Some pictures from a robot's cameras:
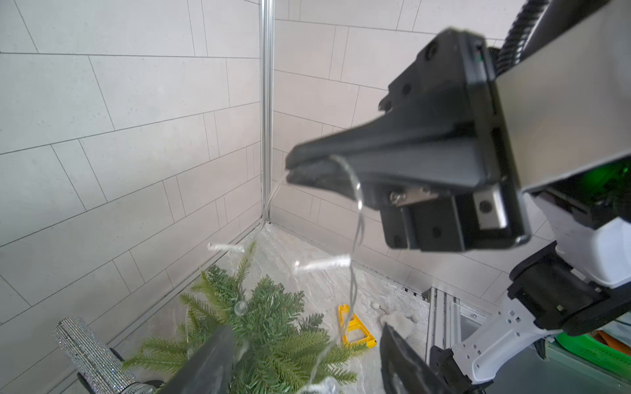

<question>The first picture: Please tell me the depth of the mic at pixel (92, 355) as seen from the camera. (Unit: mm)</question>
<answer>325mm.</answer>
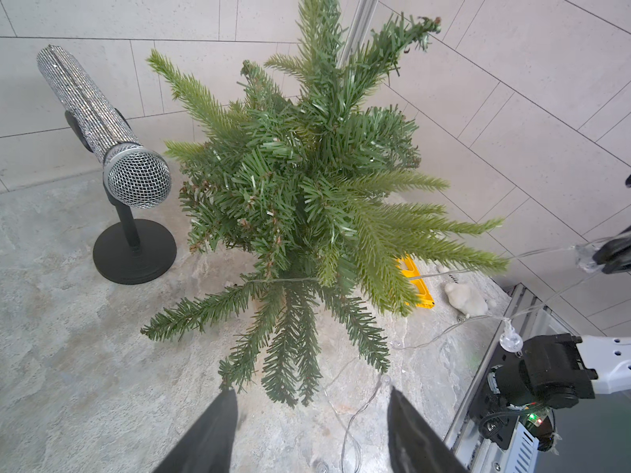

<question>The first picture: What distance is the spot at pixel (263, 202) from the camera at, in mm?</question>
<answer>993mm.</answer>
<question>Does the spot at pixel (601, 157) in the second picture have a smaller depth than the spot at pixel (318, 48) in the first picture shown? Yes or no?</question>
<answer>Yes.</answer>
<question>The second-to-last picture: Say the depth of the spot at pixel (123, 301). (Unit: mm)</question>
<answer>570mm.</answer>
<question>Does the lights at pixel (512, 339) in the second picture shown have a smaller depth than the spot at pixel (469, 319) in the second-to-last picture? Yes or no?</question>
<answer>Yes.</answer>
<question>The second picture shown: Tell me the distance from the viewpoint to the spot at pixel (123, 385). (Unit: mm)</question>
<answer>319mm.</answer>
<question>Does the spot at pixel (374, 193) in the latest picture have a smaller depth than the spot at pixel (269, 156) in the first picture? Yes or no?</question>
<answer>Yes.</answer>
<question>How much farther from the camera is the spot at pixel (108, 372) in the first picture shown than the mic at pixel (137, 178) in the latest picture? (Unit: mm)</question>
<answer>86mm.</answer>
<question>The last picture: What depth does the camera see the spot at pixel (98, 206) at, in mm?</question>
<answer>452mm.</answer>
